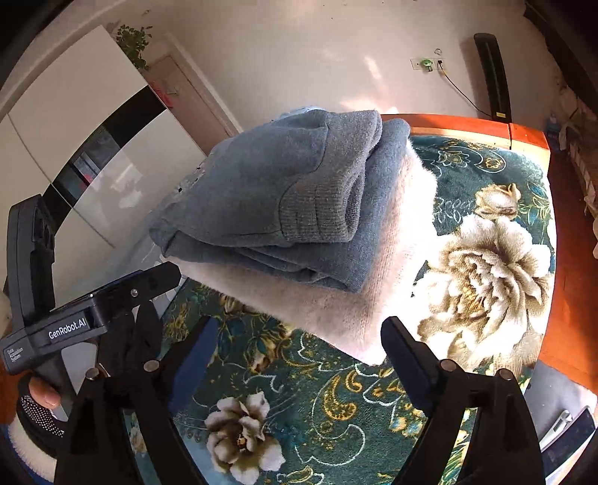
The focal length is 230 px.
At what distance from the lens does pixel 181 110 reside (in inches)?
89.96

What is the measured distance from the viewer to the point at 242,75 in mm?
1522

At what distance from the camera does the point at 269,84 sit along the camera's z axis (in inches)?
58.03

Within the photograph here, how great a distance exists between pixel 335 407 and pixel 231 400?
0.565 ft

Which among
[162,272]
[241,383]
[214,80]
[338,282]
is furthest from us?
[214,80]

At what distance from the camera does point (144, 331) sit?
47.2cm

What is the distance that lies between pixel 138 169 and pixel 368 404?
1764 millimetres

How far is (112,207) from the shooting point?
1.189 metres

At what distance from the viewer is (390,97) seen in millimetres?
1025

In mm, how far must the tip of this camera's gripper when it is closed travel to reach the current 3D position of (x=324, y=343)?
186

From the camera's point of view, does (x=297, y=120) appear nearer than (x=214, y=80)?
Yes

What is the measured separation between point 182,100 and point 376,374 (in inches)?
133.07

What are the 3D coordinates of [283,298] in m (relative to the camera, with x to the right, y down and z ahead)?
(-0.011, 0.030, 0.165)

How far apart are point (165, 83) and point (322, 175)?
334.3 cm

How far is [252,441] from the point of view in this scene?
0.801ft

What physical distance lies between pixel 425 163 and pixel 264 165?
376 millimetres

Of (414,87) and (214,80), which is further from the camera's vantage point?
(214,80)

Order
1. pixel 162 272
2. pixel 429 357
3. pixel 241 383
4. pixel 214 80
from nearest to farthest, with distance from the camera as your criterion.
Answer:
pixel 429 357, pixel 162 272, pixel 241 383, pixel 214 80

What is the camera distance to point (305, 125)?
6.73 inches

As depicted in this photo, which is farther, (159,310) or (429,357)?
(159,310)

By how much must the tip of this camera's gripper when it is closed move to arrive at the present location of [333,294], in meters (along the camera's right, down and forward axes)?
(0.022, -0.012, 0.017)

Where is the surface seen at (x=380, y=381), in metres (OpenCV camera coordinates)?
(0.096, 0.146, 0.230)

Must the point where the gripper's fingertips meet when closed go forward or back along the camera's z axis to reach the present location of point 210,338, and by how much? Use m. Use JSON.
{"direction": "back", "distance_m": 0.029}

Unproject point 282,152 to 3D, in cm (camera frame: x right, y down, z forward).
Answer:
(-1.3, -8.2, 16.6)

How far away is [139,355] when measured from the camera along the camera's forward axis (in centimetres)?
42.2

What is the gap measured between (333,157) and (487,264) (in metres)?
0.264

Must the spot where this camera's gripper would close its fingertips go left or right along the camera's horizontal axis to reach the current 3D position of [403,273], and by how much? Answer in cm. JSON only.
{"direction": "right", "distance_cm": 7.4}
